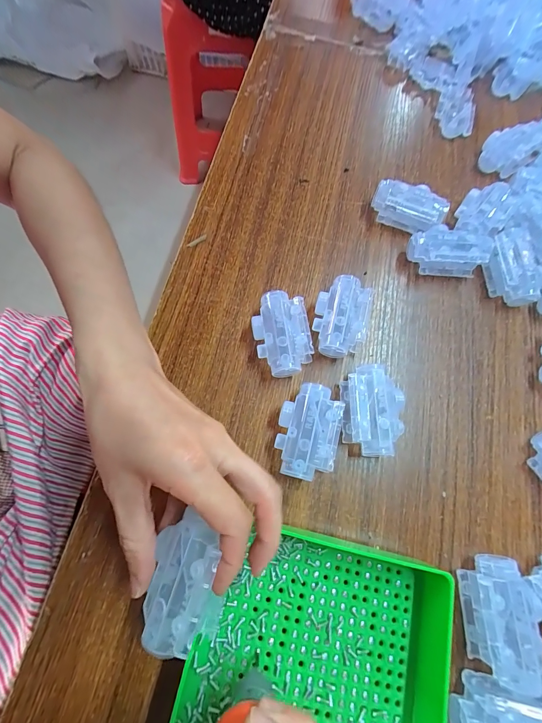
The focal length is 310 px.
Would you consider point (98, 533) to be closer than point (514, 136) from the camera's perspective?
Yes

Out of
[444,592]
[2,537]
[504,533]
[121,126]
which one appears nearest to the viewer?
[444,592]

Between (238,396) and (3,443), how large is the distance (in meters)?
0.249

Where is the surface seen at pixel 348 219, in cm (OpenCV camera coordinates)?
(7.8, -14.2, 31.4)

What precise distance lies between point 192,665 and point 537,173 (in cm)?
50.0

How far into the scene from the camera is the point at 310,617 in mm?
206

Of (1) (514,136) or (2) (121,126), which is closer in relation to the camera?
(1) (514,136)

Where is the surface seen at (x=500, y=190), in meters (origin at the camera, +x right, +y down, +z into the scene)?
(0.223, -0.167, 0.306)

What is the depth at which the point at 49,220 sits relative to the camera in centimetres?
22.3

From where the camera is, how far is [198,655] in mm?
197

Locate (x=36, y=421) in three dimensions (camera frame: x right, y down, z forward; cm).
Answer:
(-25.3, 6.5, 34.0)

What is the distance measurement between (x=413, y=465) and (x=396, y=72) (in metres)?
0.457

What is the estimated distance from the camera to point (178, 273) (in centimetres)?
29.2

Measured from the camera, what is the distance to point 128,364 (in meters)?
0.193

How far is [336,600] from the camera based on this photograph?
0.689 feet

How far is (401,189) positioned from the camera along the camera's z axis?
0.299 m

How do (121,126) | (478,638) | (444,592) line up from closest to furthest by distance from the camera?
(444,592) < (478,638) < (121,126)

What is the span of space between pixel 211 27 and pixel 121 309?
0.880 metres

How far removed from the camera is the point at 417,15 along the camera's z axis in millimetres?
377

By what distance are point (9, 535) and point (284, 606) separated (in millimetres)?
296

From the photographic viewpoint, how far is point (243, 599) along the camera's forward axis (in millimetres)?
208

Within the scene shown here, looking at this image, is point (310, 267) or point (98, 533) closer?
point (98, 533)

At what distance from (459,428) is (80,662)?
0.317 metres
